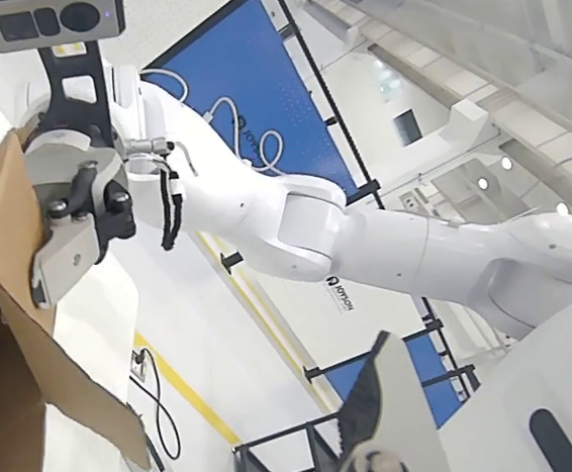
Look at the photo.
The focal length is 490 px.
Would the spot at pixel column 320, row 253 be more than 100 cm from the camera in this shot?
No.
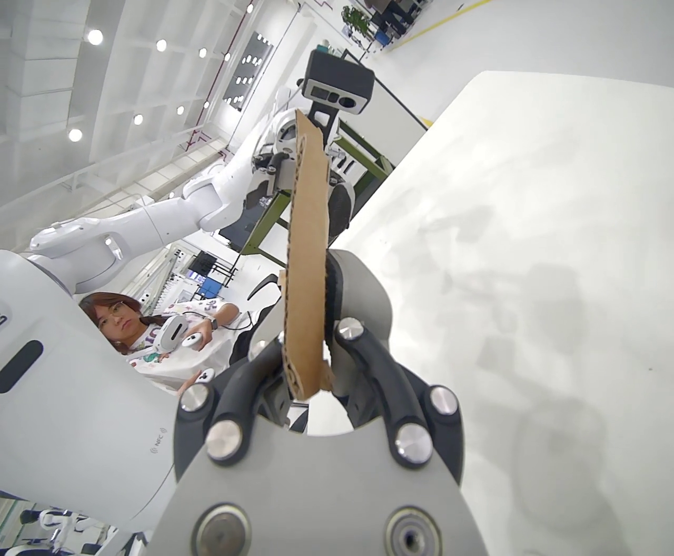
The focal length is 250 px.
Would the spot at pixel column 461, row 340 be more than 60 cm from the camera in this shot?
No.
